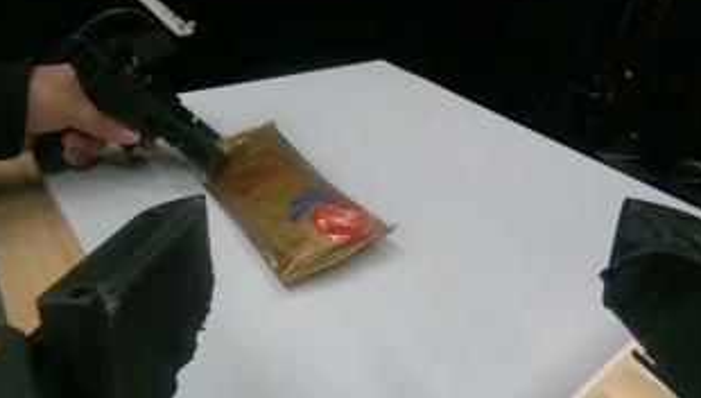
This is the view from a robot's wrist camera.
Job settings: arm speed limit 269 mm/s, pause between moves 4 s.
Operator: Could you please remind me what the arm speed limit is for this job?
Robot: The arm speed limit is 269 mm/s.
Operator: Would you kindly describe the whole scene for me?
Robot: A shiny gold-brown packet with red and blue markings lies on a white surface. At the left, a person's hand holds a black device whose tip reaches the packet. Two dark gripper jaws show at the lower left and right edges.
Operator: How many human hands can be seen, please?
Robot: One
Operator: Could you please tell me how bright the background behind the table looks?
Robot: Very dark, almost black
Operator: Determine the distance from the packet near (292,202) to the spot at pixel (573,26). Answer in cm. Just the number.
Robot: 135.6
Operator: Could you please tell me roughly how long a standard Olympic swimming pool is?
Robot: 50 metres
